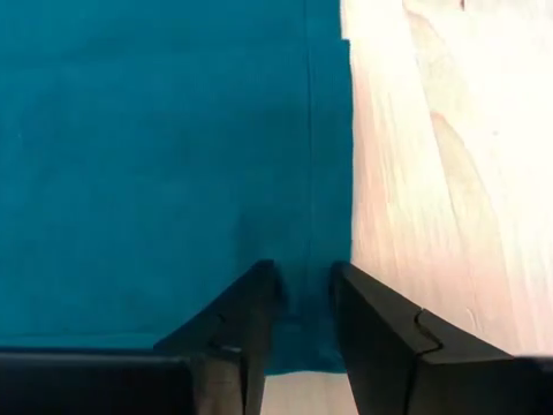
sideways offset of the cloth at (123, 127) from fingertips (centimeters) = 5.4 to the left
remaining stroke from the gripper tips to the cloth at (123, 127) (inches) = 0.8
